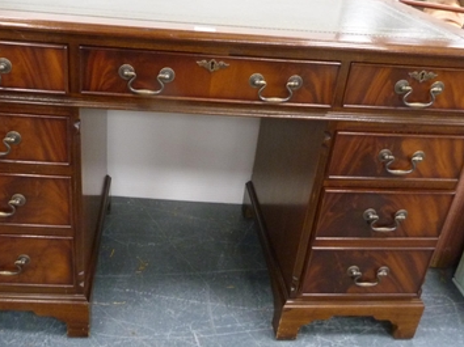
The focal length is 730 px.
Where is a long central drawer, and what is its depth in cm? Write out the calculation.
Location: (209, 76)
Endpoints: (83, 68), (334, 84)
Apparent size = sqrt((334 - 83)^2 + (84 - 68)^2) = 252 px
Actual size ≈ 50.8 cm
Distance from the camera = focal length * actual size / apparent size = 730 * 50.8 / 252 = 147.2 cm
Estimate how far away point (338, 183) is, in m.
1.61
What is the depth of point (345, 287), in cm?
175.6
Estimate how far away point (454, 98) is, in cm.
152.0
